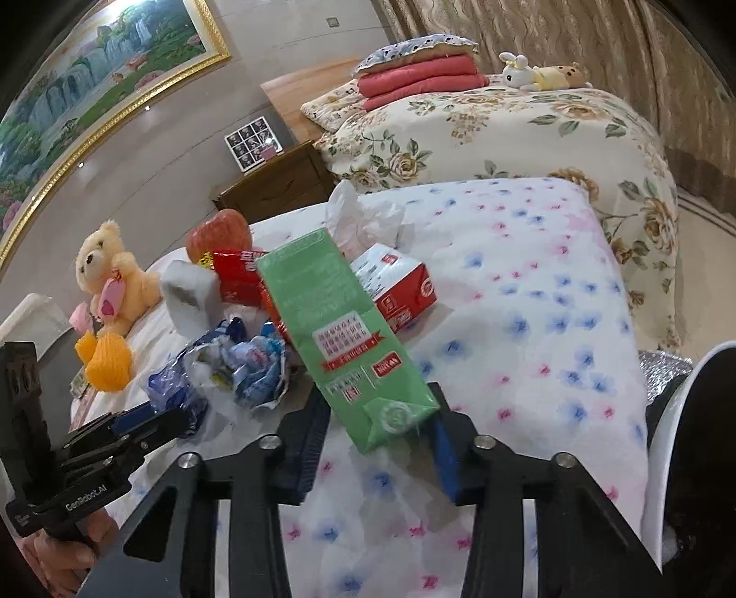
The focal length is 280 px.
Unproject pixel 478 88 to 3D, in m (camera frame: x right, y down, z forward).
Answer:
(0.434, -0.944, 0.834)

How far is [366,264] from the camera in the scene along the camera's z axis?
177 mm

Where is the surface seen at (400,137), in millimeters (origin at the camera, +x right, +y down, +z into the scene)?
(99, -660, 896)

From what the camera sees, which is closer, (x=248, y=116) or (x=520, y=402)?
(x=520, y=402)

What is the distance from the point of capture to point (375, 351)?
101 mm

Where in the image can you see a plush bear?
(115, 281)

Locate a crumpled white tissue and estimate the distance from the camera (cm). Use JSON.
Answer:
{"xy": [359, 212], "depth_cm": 20.3}

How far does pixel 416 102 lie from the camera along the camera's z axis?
85.2 cm

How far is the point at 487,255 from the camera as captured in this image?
0.621ft

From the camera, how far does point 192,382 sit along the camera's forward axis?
149mm

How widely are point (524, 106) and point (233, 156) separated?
1.333 m

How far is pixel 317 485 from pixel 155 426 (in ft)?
0.354

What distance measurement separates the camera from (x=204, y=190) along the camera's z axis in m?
1.267

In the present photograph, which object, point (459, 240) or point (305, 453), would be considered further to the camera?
point (459, 240)

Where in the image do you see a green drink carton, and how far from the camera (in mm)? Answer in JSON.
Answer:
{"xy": [341, 336], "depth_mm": 103}

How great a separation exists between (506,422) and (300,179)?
1378mm

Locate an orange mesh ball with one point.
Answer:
[108,361]

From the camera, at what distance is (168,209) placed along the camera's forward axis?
3.864 ft

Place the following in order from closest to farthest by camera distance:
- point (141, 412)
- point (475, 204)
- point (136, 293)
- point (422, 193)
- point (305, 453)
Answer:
point (305, 453) < point (141, 412) < point (475, 204) < point (422, 193) < point (136, 293)

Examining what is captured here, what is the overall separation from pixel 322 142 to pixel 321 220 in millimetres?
1152

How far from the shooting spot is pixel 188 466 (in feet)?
0.197
